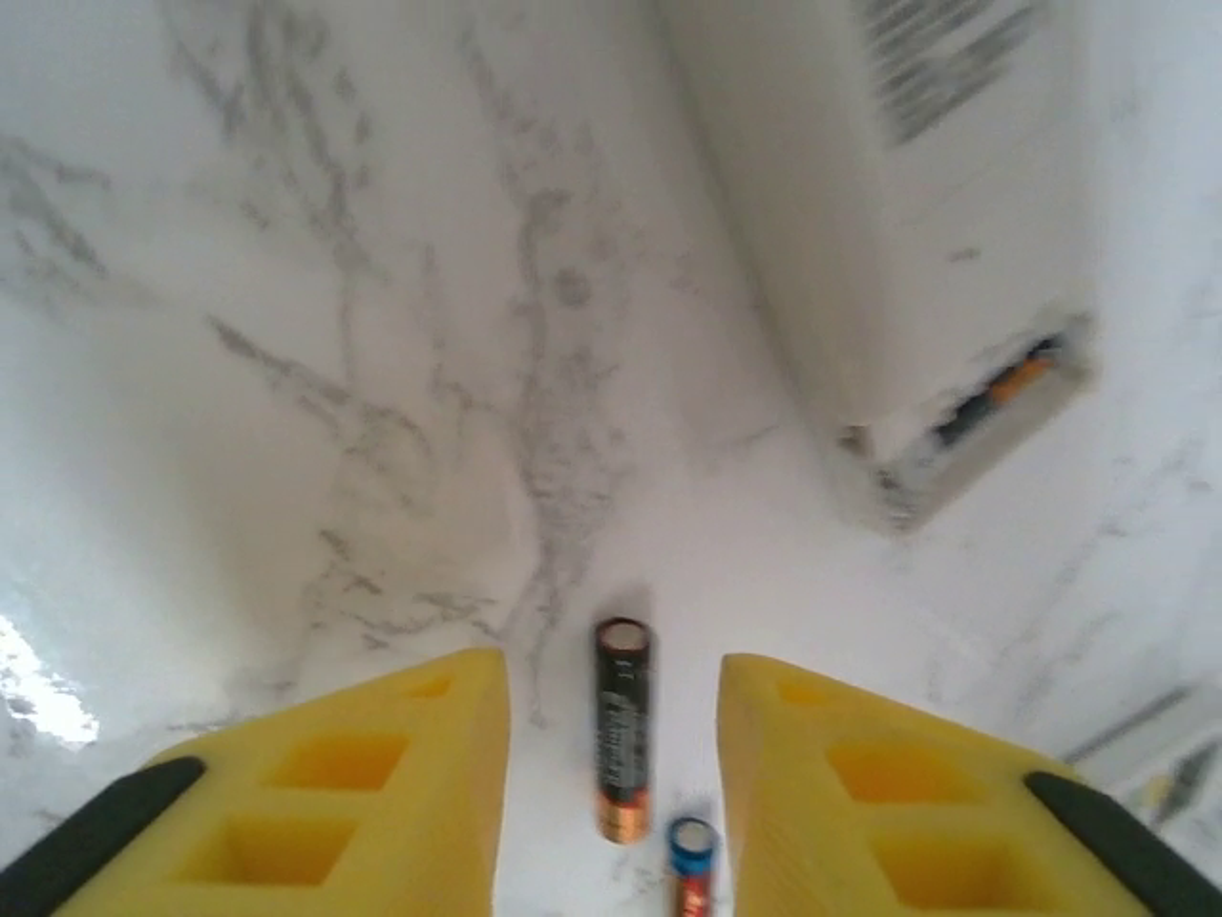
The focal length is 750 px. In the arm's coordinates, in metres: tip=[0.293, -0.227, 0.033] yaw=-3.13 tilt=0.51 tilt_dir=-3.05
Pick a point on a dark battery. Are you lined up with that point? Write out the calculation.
Dark battery: pixel (621, 639)
Going straight down, the gripper lands at: (544, 591)
Error right in the image ≈ 0.011 m
Error up in the image ≈ -0.011 m
Image right, in the arm's axes = (cos(yaw), sin(yaw)) = (cos(-3.13), sin(-3.13)) = (-1.000, -0.012)
Image up, in the arm's axes = (-sin(yaw), cos(yaw)) = (0.012, -1.000)
Move = error right · image right + error up · image up = 0.011 · (-1.000, -0.012) + (-0.011) · (0.012, -1.000) = (-0.011, 0.011) m
New position = tip + move = (0.293, -0.227) + (-0.011, 0.011) = (0.282, -0.216) m
Distance to move = √((-0.011)² + 0.011²) = 0.016 m
Lined up (within 0.02 m)? 0.016 < 0.02, so yes
